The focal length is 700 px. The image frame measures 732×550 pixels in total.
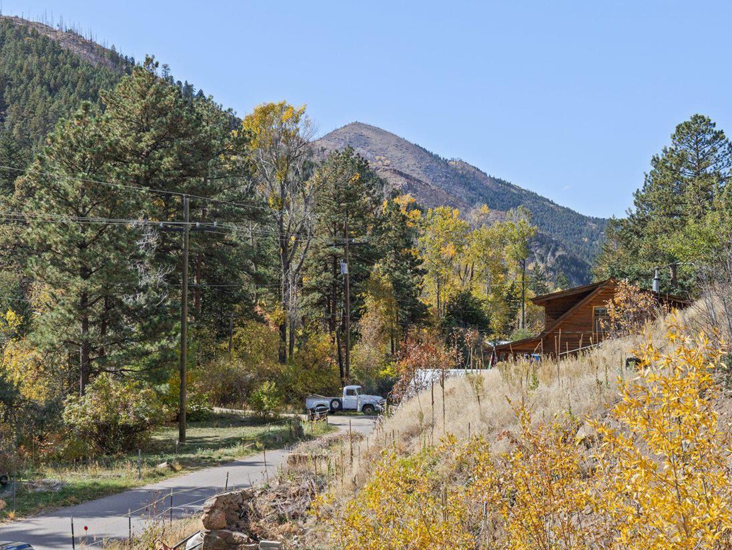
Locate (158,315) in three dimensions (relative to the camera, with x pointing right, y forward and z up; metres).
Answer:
(-8.78, 29.60, -1.69)

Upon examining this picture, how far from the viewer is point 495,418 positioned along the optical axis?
14.6m

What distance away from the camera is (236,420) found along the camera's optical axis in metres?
33.9

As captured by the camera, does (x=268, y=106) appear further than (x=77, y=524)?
Yes

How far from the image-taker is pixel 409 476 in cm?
736

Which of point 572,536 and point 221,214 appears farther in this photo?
point 221,214

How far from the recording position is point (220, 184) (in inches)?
1547

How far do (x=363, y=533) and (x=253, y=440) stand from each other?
21.8 metres

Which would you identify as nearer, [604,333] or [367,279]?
[604,333]

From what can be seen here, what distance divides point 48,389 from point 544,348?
20.9 metres

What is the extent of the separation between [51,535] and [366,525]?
11137mm

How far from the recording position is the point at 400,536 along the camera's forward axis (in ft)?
21.1

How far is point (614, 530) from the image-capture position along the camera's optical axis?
621 centimetres

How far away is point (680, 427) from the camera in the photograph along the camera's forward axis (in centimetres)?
435

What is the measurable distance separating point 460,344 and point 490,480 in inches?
1834

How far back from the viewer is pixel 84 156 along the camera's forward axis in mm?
30919

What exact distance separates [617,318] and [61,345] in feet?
68.0

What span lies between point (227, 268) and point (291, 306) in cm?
462

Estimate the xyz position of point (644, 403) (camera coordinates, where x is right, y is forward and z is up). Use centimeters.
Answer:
(177, 450, -82)

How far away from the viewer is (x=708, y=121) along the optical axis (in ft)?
148

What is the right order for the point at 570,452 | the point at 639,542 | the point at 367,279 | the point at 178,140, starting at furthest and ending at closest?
the point at 367,279, the point at 178,140, the point at 570,452, the point at 639,542

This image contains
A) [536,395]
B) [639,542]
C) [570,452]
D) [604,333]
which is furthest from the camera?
[604,333]

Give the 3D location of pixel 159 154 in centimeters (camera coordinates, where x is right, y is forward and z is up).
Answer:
(-1065, 3622, 623)
